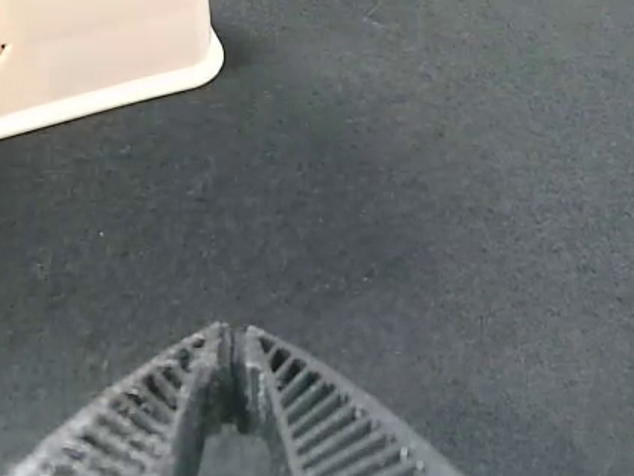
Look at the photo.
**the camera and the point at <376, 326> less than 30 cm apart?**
yes

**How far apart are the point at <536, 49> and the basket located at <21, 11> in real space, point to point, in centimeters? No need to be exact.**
Just about 22 cm.

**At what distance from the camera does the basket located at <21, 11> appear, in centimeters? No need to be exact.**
About 26 cm from the camera.

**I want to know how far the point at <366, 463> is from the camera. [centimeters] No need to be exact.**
Estimated at 10 cm.

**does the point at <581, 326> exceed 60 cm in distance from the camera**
no

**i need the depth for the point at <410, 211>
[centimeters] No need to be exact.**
Maybe 26 cm.

